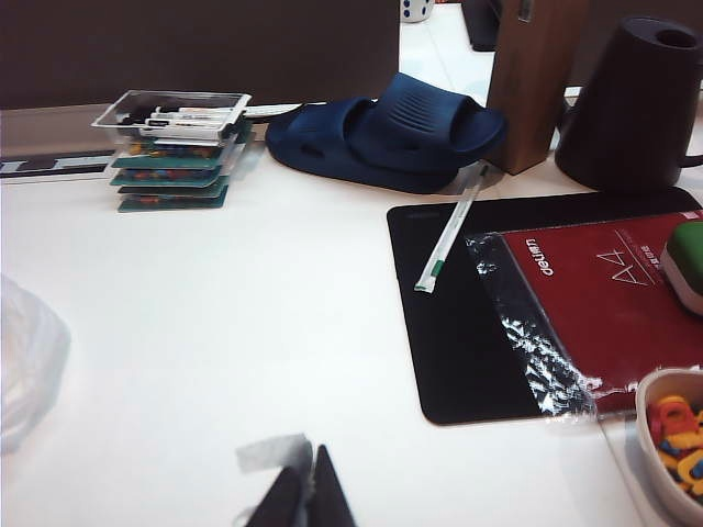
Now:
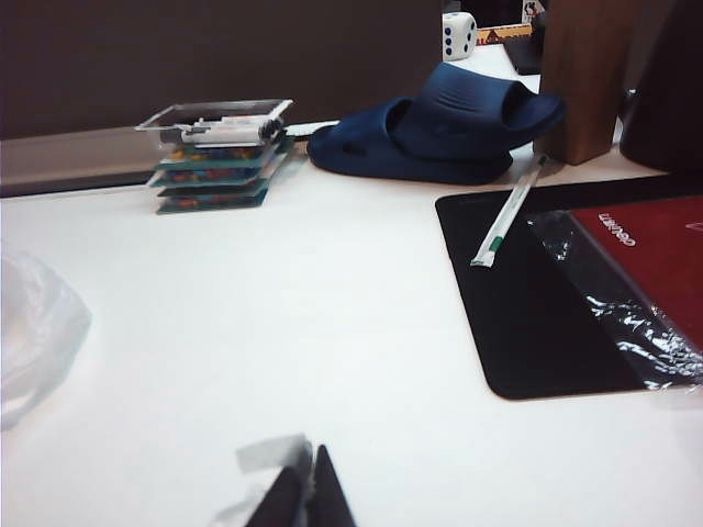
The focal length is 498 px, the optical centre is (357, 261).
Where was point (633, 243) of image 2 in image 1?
[550, 272]
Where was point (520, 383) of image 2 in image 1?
[447, 409]
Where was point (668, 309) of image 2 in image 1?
[569, 343]
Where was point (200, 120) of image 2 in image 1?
[157, 110]
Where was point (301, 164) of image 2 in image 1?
[259, 154]
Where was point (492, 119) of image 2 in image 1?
[441, 139]
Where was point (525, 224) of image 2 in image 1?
[464, 245]
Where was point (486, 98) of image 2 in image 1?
[437, 117]
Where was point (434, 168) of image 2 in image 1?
[387, 176]
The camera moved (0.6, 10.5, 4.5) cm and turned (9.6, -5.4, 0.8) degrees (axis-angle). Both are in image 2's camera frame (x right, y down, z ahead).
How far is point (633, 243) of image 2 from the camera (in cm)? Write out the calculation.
Same point in image 1: (550, 272)
Lens distortion: small
Corrected for the turn = (550, 272) rotated by (-9.6, 5.4, -0.8) degrees = (611, 356)
Disparity in y = 356 - 243 = 113 px
Pixels from centre = 356 - 261 = 95 px
Depth = (focal length * move down - pixels from centre * move ahead) / disparity = (498 * 10.5 - 95 * 4.5) / 113 = (5229 - 427.5) / 113 = 4801.5 / 113 = 42.5 cm
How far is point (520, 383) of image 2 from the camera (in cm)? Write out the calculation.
Same point in image 1: (447, 409)
Lens distortion: small
Corrected for the turn = (447, 409) rotated by (-9.6, 5.4, -0.8) degrees = (507, 509)
Disparity in y = 509 - 383 = 126 px
Pixels from centre = 509 - 261 = 248 px
Depth = (focal length * move down - pixels from centre * move ahead) / disparity = (498 * 10.5 - 248 * 4.5) / 126 = (5229 - 1116) / 126 = 4113 / 126 = 32.6 cm
